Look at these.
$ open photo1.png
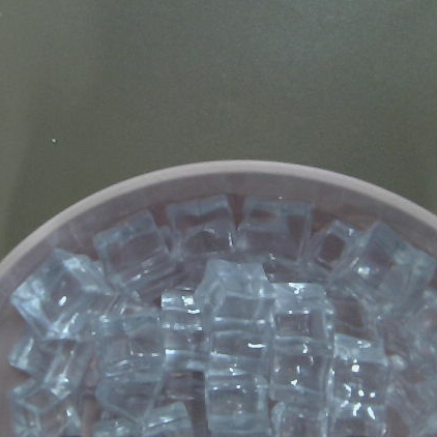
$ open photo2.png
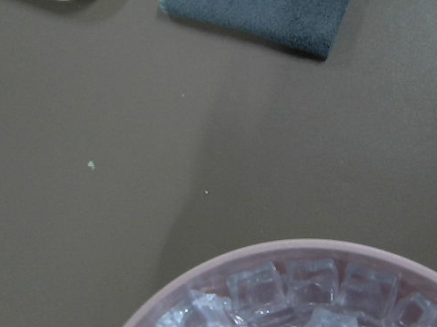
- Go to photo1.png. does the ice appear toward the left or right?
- Left.
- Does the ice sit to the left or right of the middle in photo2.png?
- Right.
